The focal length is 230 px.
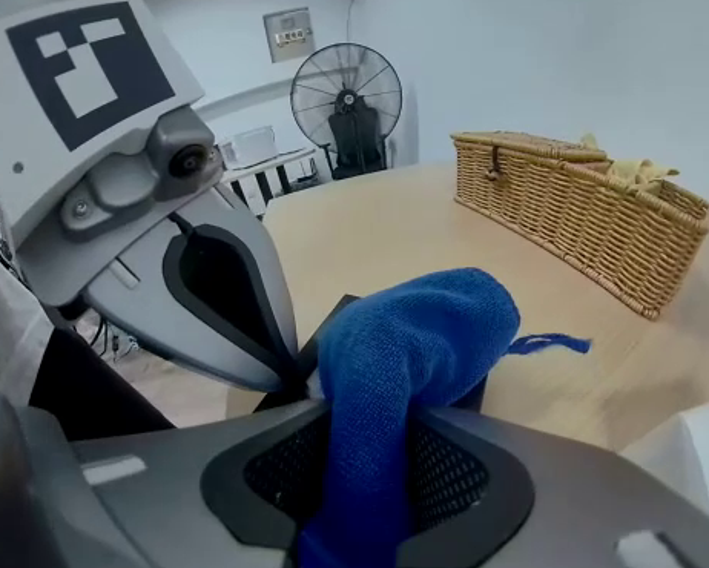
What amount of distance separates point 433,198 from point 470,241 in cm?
14.9

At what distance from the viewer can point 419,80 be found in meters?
1.304

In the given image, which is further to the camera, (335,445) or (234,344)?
(234,344)

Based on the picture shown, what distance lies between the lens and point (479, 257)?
8.29 inches

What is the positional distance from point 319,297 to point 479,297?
146 millimetres

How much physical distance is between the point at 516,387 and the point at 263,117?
3063 millimetres

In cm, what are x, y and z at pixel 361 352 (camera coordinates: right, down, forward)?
(0.2, 2.6, 8.7)

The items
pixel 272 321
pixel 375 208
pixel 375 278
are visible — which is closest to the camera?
pixel 272 321

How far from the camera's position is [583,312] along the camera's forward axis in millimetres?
131

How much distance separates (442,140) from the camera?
1.356m

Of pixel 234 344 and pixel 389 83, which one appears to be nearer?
pixel 234 344

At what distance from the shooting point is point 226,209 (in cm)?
11.8

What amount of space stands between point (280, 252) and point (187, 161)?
0.227m

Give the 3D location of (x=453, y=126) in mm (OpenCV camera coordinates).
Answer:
(588, -972, 1192)

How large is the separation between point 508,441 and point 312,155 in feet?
9.509

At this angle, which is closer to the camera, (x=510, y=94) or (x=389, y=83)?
(x=510, y=94)

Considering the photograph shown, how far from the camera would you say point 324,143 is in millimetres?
1816

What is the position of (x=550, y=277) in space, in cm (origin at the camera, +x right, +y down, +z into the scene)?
(17.5, -0.7, 16.8)

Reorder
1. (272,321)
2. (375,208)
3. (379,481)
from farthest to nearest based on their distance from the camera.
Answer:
(375,208), (272,321), (379,481)

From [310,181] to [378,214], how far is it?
2527 millimetres

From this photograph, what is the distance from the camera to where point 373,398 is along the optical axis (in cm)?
7.7

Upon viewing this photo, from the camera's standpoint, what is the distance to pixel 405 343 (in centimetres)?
8.9

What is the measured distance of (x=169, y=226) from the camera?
91 millimetres
